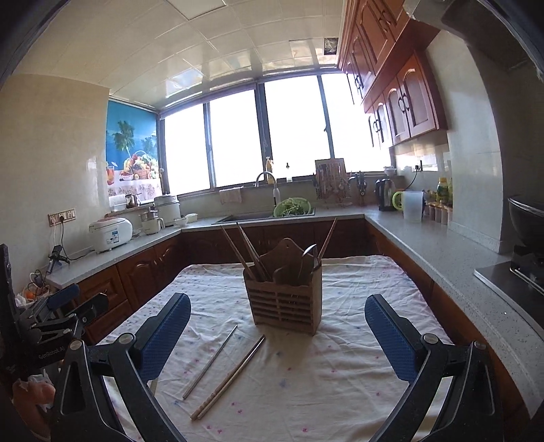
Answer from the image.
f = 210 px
Determine whether point (157,135) is located at a distance greater than 4000 mm from the camera. -> No.
Determine whether point (434,248) is located at a distance greater than 1000 mm from the camera. -> No.
Determine whether point (228,341) is located at a distance greater than 900 mm from the camera. -> No.
